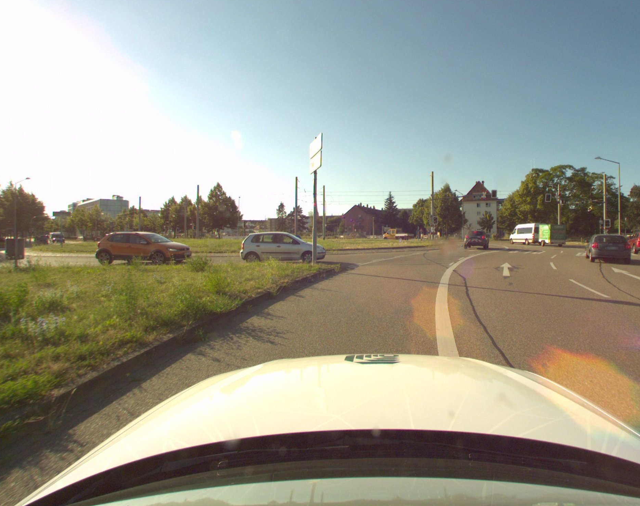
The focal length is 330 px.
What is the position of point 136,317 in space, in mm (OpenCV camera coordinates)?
(-2603, 890, 5329)

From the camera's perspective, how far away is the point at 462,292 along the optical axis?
8176mm

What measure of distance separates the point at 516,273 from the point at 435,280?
13.1ft

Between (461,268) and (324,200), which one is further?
(324,200)

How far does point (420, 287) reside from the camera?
28.8ft

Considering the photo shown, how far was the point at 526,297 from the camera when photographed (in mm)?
7295

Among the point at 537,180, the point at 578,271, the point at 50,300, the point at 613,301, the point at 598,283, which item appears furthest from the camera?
the point at 537,180

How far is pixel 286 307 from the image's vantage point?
6706 mm

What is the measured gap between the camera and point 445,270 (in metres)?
12.5

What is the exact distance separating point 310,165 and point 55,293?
30.0ft

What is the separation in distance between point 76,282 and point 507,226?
7036 centimetres

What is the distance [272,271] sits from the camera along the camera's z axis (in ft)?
30.6

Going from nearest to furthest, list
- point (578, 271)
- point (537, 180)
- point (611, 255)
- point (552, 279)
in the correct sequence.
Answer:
point (552, 279)
point (578, 271)
point (611, 255)
point (537, 180)

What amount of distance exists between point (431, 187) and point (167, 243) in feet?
102

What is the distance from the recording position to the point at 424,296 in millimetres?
7492

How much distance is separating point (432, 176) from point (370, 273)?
31035mm

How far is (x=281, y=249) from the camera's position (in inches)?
600

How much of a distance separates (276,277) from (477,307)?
4824 millimetres

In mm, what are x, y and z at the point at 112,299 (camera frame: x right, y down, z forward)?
(-3230, 703, 5881)

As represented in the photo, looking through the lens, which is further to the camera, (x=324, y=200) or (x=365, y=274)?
(x=324, y=200)

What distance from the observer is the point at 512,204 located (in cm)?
5309

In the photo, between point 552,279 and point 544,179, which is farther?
point 544,179

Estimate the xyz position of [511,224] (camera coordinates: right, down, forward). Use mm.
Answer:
(39345, -5709, 62636)
